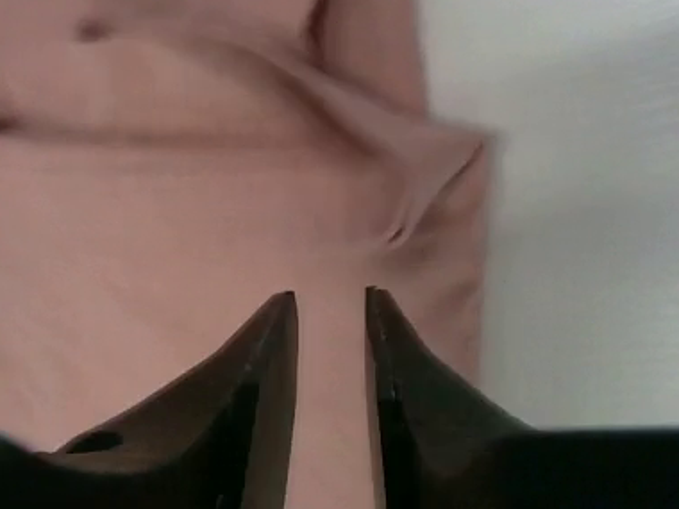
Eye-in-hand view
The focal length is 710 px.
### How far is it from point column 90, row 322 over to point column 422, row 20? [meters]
Best guess: 0.19 meters.

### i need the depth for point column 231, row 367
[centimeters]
It's roughly 10 centimeters from the lens.

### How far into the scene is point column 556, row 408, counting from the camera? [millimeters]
219 millimeters or so.

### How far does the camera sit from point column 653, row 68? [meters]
Looks like 0.17 meters.

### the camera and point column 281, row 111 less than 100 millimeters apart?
No.

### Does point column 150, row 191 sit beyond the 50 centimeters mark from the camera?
No.

